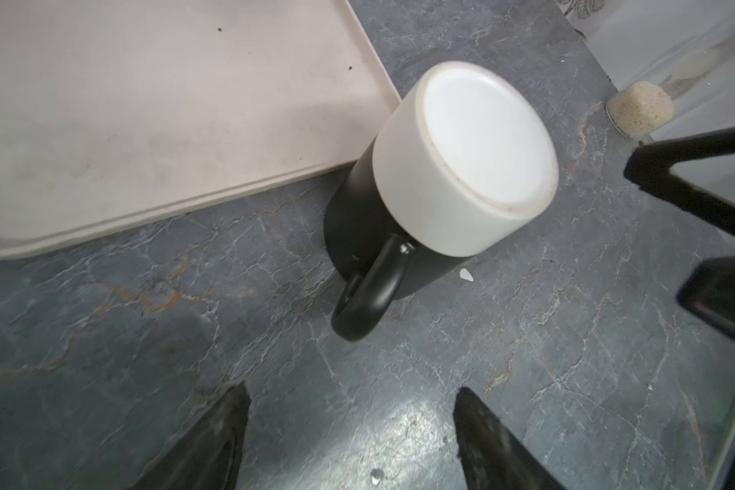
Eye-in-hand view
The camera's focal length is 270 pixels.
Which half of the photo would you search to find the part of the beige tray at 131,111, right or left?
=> left
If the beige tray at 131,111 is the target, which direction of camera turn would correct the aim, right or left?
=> left
